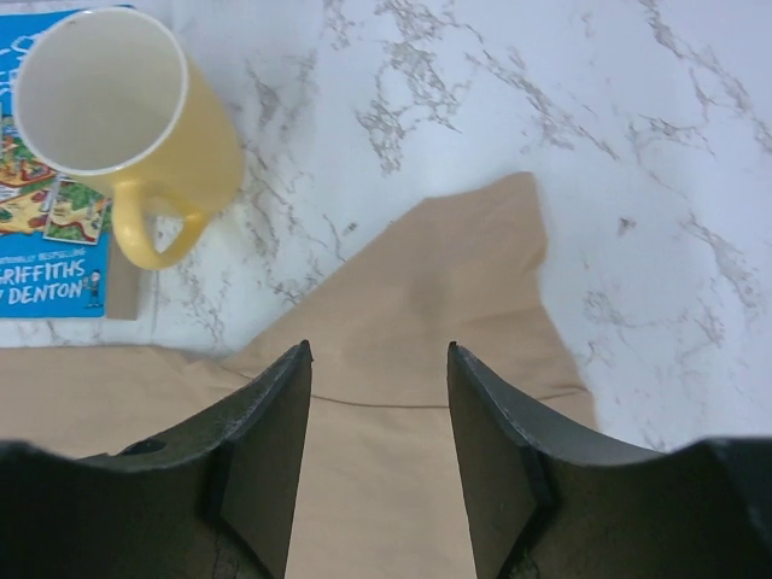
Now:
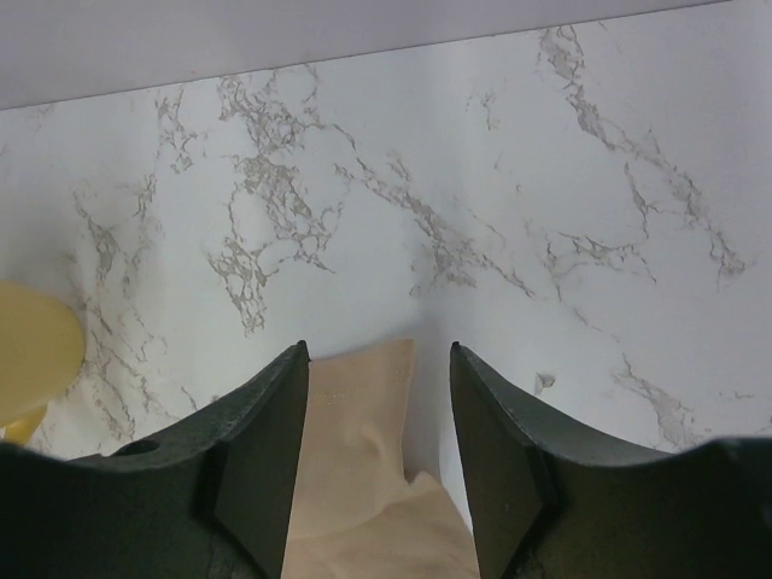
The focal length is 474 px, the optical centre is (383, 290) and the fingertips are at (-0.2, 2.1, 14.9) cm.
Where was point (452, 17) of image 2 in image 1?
out of view
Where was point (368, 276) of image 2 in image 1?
[488, 137]
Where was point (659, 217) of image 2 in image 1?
[715, 108]
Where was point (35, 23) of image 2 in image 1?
out of view
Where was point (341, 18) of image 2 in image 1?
out of view
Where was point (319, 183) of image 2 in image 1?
[452, 66]
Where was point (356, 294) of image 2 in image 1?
[478, 150]
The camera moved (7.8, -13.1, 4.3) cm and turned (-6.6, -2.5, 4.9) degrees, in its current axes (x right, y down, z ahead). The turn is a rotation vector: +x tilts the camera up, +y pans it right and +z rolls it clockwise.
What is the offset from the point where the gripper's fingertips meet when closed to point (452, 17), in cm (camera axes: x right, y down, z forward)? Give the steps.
In image 1: out of view, so can't triangulate
Depth ≈ 22.2 cm
Right of the camera ≈ 3.3 cm
Down from the camera ≈ -13.0 cm
From the fingertips = (right, down, depth) - fingertips = (3.3, -13.0, 22.2) - (-0.2, 2.1, 14.9) = (3.5, -15.1, 7.3) cm
Would the fingertips close on that exact spot? no
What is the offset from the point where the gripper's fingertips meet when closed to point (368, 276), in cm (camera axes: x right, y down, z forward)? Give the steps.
In image 1: (488, 137)
Lens distortion: small
Without the rotation = (488, 137) rotated by (6.6, 2.5, -4.9) degrees = (499, 62)
Shift in y = 62 - 276 = -214 px
Pixels from centre = 62 - 290 = -228 px
Depth = (focal length × move down - pixels from centre × move ahead) / shift = (474 × (-13.1) - (-228) × 4.3) / (-214) = (-6209.4 - (-980.4)) / (-214) = -5229 / (-214) = 24.4 cm
Right of the camera = (x - centre x) × depth / focal length = (368 - 383) × 24.4 / 474 = -0.8 cm
Down from the camera = (y - centre y) × depth / focal length = (276 - 290) × 24.4 / 474 = -0.7 cm
From the fingertips = (right, down, depth) - fingertips = (-0.8, -0.7, 24.4) - (-0.2, 2.1, 14.9) = (-0.6, -2.8, 9.5) cm
Would the fingertips close on that exact spot? no
